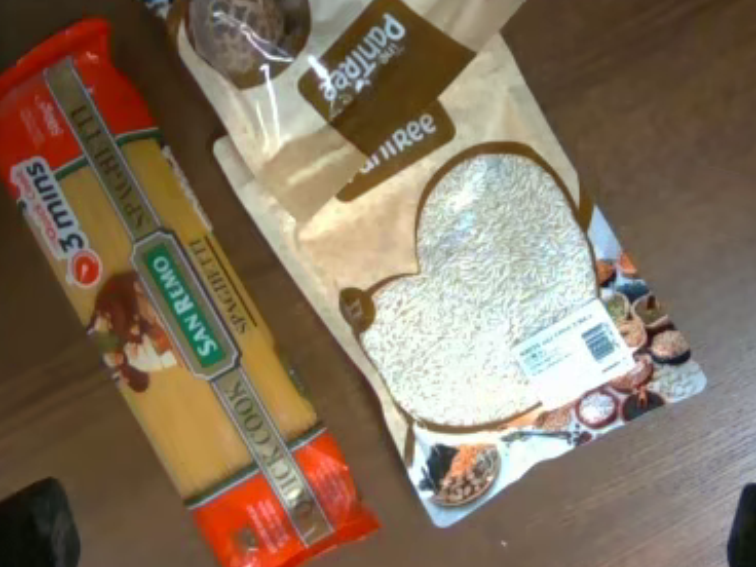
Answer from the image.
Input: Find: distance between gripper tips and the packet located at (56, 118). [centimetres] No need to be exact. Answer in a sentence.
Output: The packet located at (56, 118) sits 32 centimeters from the gripper's fingertips.
